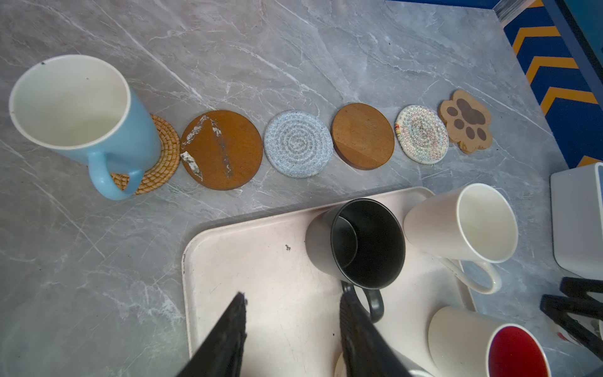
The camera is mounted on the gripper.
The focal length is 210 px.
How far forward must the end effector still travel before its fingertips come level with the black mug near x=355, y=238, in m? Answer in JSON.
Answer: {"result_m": 0.174}
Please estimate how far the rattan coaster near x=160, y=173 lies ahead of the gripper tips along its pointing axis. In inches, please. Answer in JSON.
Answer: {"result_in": 7.5}
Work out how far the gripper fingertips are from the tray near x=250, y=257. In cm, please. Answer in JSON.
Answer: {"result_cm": 18.9}
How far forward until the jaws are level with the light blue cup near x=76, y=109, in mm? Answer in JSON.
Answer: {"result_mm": 161}
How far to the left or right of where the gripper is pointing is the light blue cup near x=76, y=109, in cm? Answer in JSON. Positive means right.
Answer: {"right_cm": -21.5}
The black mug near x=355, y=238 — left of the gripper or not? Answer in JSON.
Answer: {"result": false}
